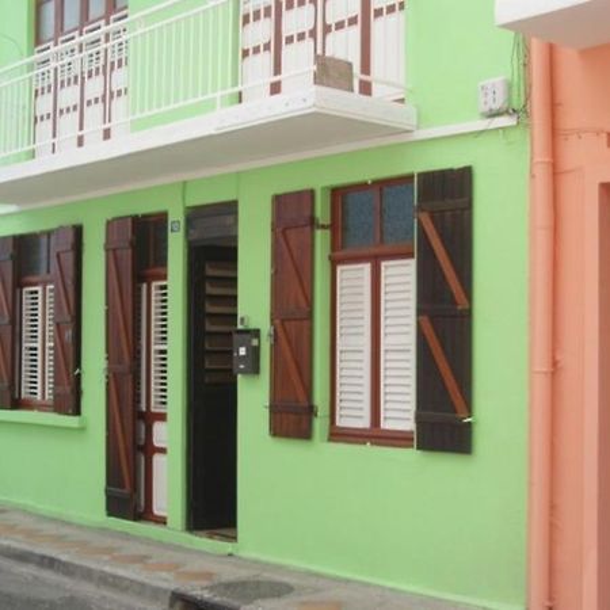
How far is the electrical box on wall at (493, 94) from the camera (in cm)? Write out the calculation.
Endpoints: (494, 78), (494, 116)
Physical size ≈ 25.0 cm
Size in pixels = 116 - 78 = 38 px
Focal length ≈ 1150 px
Distance = focal length × physical size / size in pixels = 1150 × 25.0 / 38 = 756.6 cm
